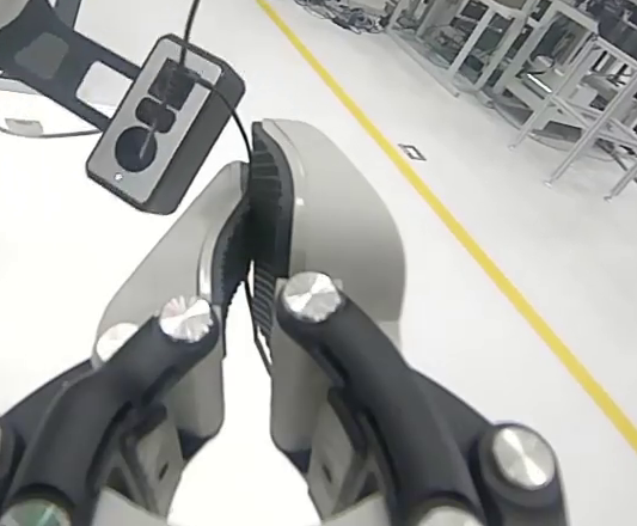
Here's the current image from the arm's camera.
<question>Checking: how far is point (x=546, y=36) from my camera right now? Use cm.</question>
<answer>436</answer>
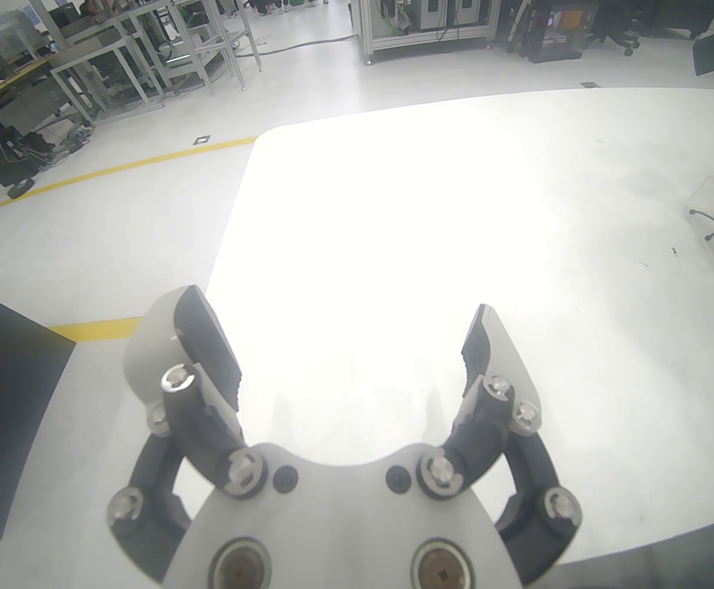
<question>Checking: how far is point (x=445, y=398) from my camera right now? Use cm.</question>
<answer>20</answer>
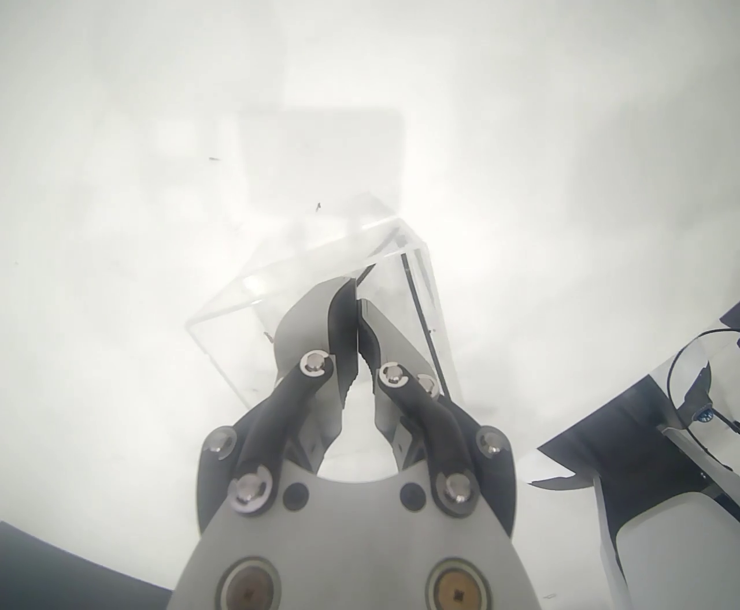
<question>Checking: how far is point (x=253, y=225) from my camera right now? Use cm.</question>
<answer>13</answer>
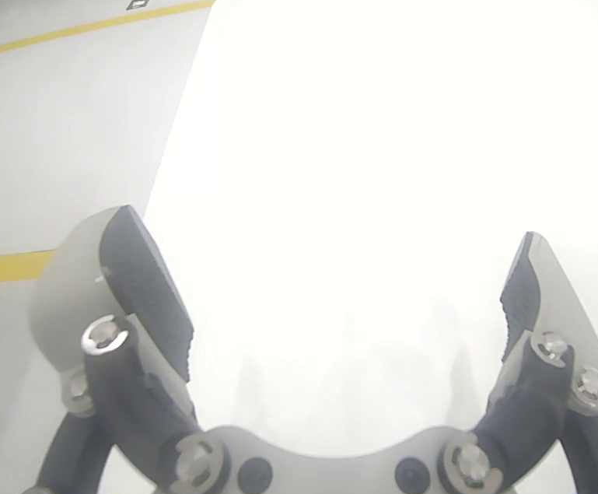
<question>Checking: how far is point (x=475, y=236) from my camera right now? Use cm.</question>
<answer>23</answer>
